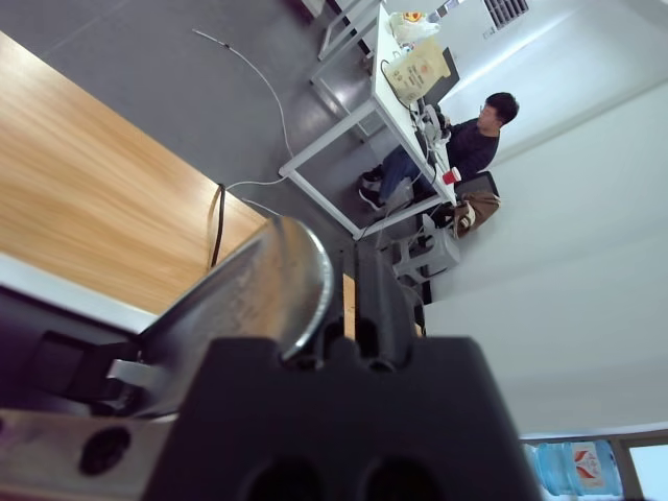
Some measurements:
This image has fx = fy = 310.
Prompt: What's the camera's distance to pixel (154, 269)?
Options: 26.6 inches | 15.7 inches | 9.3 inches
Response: 15.7 inches

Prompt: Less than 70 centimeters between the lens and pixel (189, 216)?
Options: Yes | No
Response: Yes

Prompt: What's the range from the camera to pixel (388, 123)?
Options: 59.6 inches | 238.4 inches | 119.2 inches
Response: 59.6 inches

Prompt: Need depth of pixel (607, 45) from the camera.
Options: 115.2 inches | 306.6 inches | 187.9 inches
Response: 115.2 inches

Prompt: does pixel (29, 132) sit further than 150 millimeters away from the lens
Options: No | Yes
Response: Yes

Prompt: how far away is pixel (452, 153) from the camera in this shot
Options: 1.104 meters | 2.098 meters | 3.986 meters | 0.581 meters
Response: 2.098 meters

